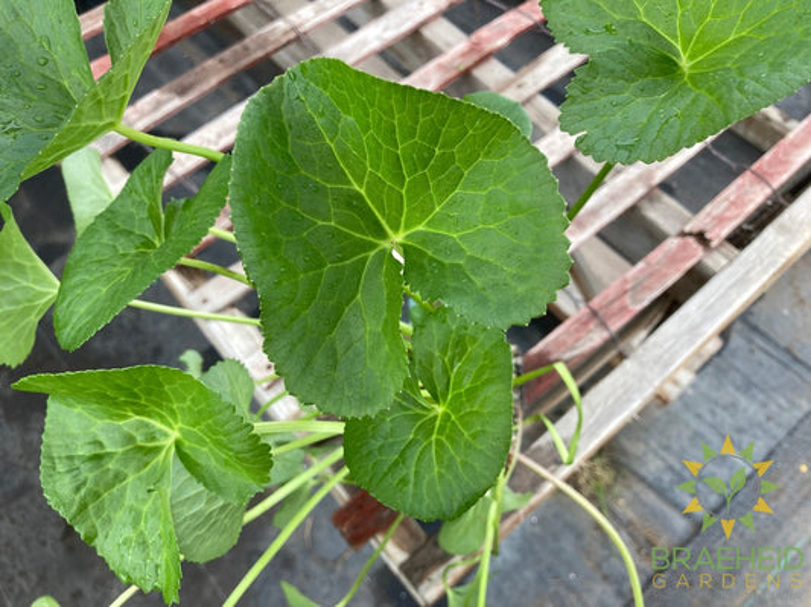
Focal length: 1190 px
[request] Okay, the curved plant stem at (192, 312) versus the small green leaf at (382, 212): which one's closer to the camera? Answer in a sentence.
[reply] Of the curved plant stem at (192, 312) and the small green leaf at (382, 212), the camera is closer to the small green leaf.
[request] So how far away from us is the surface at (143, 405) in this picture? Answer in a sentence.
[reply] Relative to the camera, the surface at (143, 405) sits at a depth of 53.1 cm.
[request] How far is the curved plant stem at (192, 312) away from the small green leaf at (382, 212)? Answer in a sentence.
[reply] The curved plant stem at (192, 312) and the small green leaf at (382, 212) are 18.9 cm apart.
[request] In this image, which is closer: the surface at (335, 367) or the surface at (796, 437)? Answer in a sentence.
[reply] Depth-wise, of the surface at (335, 367) and the surface at (796, 437), the nearer is the surface at (335, 367).
